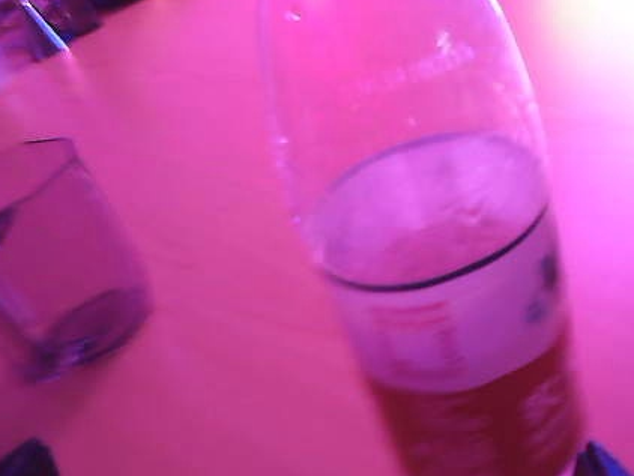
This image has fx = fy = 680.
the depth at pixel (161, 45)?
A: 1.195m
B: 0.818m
B

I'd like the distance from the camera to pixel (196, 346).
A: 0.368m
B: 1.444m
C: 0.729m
A

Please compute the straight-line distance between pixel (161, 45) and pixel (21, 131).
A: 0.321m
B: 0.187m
B

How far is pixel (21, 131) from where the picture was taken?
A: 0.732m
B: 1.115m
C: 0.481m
A

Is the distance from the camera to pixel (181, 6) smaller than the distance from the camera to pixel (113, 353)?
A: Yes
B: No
B

